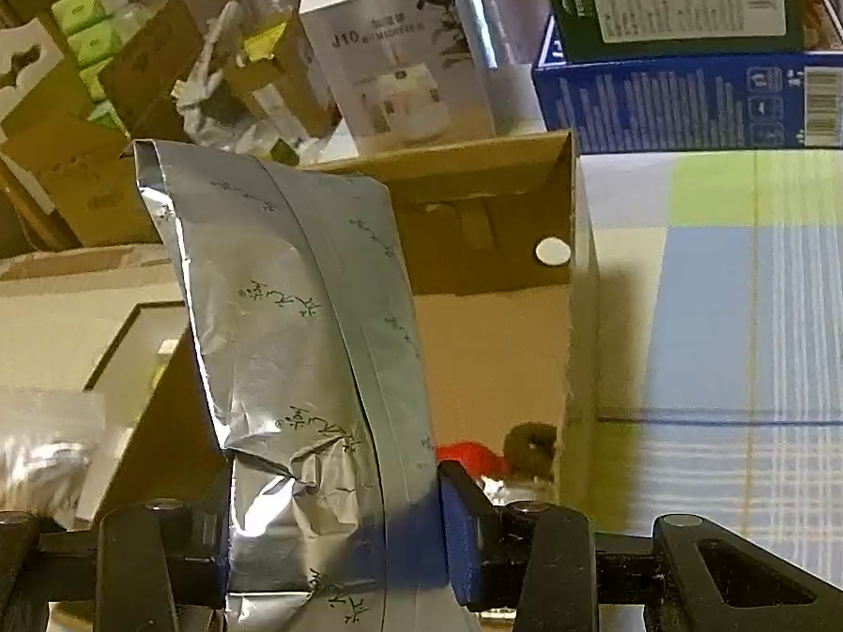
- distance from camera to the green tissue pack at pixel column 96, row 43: 1373 millimeters
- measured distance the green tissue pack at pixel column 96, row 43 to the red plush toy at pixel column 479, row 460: 1343 millimeters
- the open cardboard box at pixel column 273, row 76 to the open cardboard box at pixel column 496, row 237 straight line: 793 millimeters
